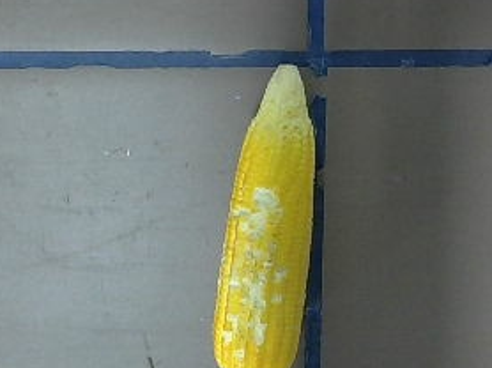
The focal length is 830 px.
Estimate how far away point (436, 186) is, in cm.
48.7
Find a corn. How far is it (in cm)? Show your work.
Location: (262, 276)
Edges: (229, 218), (309, 229)
Span in pixels = sqrt((309 - 229)^2 + (229 - 218)^2) = 81 px
Actual span: about 4.4 cm
Depth = focal length * actual span / span in pixels = 830 * 4.4 / 81 = 45.1 cm
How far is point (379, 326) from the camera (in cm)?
50.6
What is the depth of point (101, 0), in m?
0.467
